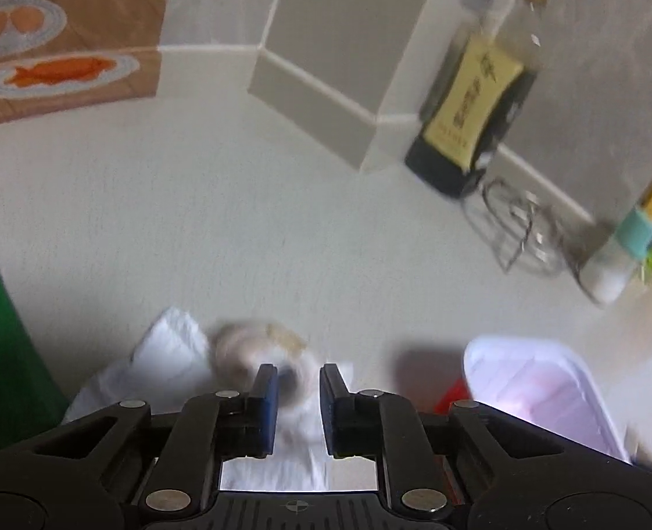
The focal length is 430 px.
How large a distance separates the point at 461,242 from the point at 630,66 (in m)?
0.323

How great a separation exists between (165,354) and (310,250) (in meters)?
0.146

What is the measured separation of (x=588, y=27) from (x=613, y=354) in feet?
1.271

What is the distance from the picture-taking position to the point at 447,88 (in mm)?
444

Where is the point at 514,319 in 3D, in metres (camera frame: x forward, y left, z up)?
(0.360, -0.169, -0.048)

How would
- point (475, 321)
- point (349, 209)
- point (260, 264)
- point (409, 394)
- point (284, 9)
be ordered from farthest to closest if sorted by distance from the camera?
point (284, 9) → point (349, 209) → point (475, 321) → point (260, 264) → point (409, 394)

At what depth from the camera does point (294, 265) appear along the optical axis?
311mm

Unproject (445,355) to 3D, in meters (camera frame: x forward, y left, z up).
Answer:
(0.298, -0.086, -0.064)

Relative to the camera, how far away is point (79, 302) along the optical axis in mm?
221

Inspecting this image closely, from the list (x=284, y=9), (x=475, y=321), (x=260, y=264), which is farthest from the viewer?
(x=284, y=9)

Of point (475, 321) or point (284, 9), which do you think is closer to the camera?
point (475, 321)

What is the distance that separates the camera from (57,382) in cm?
18.2

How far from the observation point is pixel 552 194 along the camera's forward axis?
50.3cm

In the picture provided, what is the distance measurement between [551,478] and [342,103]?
437 mm

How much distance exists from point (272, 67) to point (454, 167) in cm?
24.7

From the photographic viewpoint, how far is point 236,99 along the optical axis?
1.606ft

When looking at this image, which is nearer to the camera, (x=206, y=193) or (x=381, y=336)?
(x=381, y=336)

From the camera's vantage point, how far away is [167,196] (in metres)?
0.316

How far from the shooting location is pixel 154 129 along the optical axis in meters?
0.381

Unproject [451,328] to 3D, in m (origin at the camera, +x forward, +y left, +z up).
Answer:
(0.322, -0.097, -0.048)

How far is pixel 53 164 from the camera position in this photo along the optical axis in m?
0.293

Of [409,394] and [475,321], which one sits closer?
[409,394]

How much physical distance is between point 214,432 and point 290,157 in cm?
37.2
